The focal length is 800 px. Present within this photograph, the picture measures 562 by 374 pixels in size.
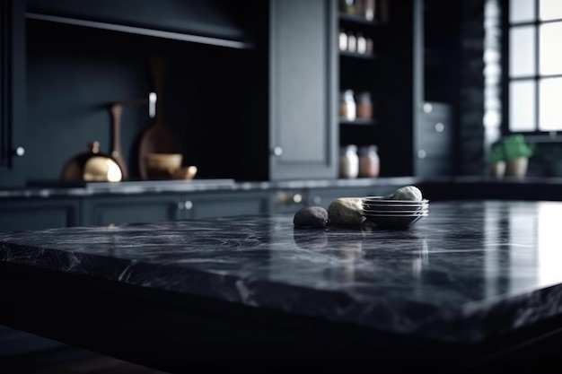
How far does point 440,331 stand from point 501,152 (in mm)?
5554

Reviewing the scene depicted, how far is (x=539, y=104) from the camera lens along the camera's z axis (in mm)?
6297

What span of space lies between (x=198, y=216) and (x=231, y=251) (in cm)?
293

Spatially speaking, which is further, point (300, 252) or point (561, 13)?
point (561, 13)

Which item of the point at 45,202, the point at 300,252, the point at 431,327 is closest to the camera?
the point at 431,327

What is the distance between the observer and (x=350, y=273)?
111cm

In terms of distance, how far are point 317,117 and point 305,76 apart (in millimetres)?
285

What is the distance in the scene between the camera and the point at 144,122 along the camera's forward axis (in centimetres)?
491

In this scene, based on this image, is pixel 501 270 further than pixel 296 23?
No

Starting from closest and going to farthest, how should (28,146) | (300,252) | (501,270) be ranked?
1. (501,270)
2. (300,252)
3. (28,146)

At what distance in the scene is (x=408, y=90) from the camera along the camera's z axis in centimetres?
594

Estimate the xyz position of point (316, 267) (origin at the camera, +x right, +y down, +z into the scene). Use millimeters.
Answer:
(52, 119, 1177)

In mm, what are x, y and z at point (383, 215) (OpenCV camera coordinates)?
(233, 65, 1808)

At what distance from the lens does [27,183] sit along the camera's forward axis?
4191 millimetres

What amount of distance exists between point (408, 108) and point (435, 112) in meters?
0.33

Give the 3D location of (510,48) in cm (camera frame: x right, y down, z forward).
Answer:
(186, -112, 646)

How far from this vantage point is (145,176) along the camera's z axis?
4781mm

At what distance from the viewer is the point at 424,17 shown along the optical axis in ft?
21.6

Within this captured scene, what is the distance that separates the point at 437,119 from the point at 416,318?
215 inches

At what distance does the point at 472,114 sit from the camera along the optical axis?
21.1 ft

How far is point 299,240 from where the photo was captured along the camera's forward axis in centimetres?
158

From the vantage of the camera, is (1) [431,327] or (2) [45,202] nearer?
(1) [431,327]

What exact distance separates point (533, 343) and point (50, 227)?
2.93 m
